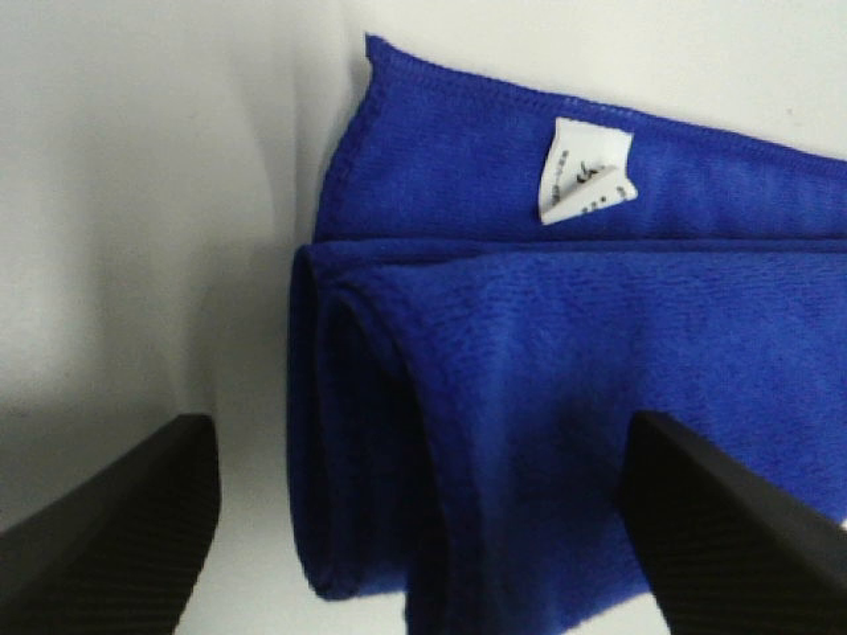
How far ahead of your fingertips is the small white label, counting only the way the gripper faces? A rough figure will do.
The forward offset of the small white label from the gripper's fingertips along the gripper's axis is 6cm.
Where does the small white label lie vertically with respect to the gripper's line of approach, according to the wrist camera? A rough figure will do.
In the wrist camera image, the vertical offset of the small white label from the gripper's pointing line is 4cm up.
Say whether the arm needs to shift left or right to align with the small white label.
Compared with the jaws, the small white label is off to the right.
